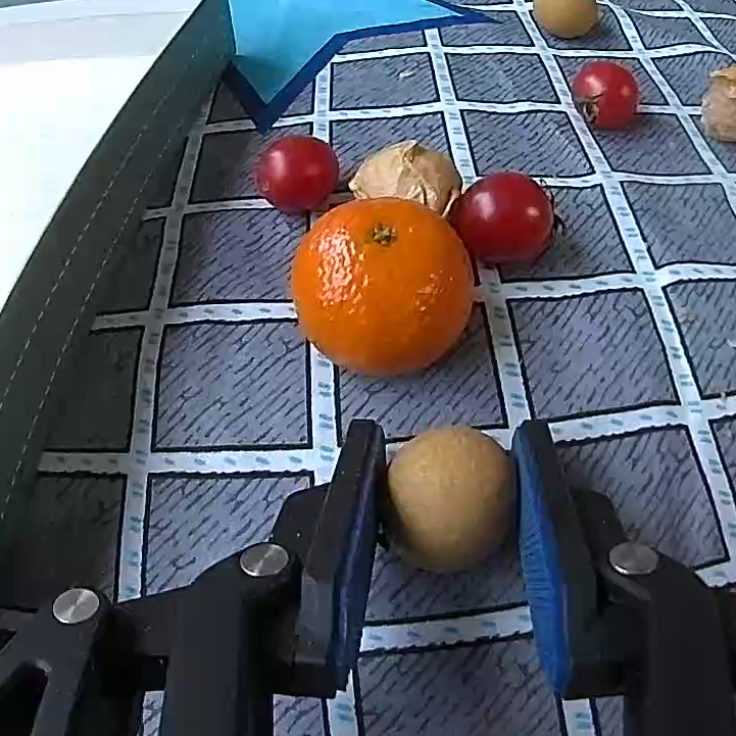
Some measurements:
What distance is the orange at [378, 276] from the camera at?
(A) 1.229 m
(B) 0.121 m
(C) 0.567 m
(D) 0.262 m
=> (B)
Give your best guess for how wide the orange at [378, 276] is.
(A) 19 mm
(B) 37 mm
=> (B)
